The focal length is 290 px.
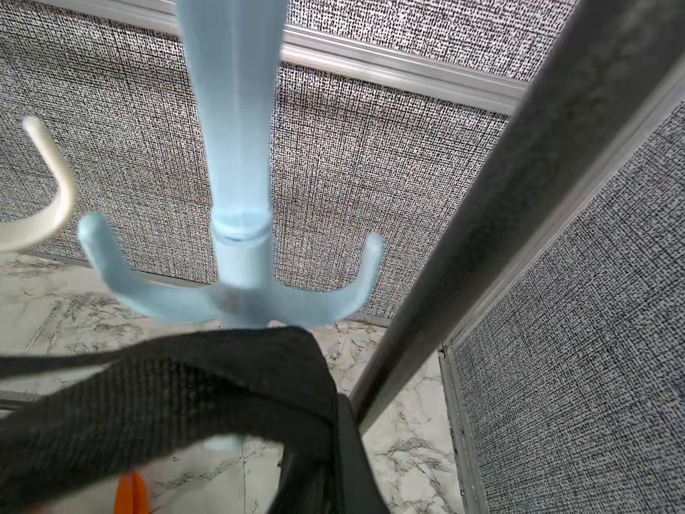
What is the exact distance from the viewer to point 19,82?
0.389 metres

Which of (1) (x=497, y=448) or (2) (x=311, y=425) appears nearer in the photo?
(2) (x=311, y=425)

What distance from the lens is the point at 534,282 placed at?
1.616 feet

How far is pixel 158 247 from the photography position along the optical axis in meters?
0.594

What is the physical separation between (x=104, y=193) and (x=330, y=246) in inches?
17.03

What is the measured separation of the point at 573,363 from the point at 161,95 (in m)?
0.671

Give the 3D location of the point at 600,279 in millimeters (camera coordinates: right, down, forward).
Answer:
(334, 26, 388)

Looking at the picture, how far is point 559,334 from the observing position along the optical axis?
434 millimetres

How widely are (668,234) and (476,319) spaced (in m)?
0.340

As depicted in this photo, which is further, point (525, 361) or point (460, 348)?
point (460, 348)

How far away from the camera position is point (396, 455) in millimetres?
498

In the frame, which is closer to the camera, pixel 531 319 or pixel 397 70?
pixel 397 70

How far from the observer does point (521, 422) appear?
1.571 feet

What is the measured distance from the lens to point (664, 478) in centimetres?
29.9

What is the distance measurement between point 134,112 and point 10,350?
439mm

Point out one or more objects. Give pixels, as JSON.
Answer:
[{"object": "light-blue hook", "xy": [236, 285]}]

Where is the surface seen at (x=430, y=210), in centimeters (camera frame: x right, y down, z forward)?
(14.6, -7.4, 48.8)

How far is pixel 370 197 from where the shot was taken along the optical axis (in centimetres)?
47.9
